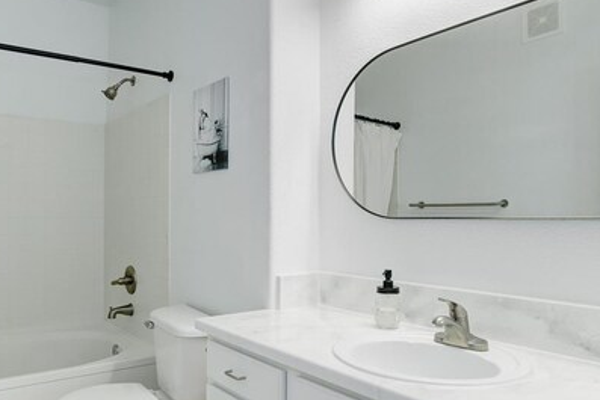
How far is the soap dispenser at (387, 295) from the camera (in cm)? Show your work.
Edges: (387, 268), (387, 329)
True size ~ 19.5 cm
Size in pixels = 329 - 268 = 61 px
Focal length ~ 470 px
Depth = focal length * true size / size in pixels = 470 * 19.5 / 61 = 150.2 cm
